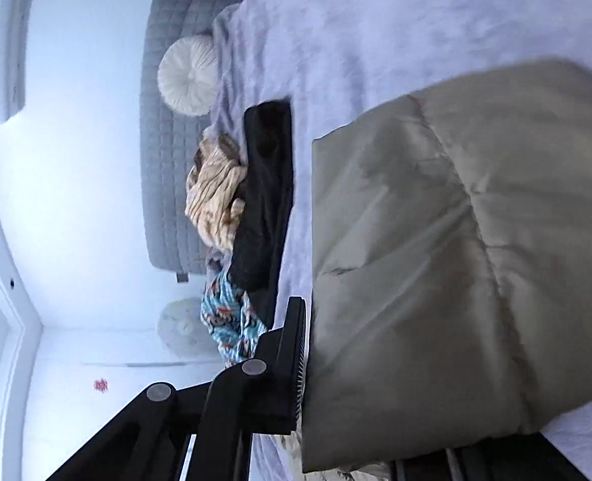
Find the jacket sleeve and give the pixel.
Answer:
(476, 263)

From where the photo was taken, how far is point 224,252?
3.600 feet

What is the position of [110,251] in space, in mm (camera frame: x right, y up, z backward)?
(-1294, -85, -1882)

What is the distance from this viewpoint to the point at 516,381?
59 millimetres

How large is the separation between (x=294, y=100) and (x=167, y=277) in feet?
6.506

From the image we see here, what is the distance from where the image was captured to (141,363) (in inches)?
83.92

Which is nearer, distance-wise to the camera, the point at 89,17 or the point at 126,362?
the point at 89,17

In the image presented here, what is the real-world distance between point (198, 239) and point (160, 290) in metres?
0.738

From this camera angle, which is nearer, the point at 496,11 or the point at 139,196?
the point at 496,11

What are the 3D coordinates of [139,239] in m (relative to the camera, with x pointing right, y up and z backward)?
(-1.051, -0.005, -1.897)

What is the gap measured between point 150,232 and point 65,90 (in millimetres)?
1032

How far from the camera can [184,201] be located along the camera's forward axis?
5.408ft

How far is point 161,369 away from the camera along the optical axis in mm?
2151

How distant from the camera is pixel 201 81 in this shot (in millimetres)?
1171

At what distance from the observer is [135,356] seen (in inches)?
85.34

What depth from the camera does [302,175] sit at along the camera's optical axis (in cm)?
48.1

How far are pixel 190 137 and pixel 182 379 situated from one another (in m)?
1.775

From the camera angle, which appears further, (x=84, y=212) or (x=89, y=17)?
(x=84, y=212)
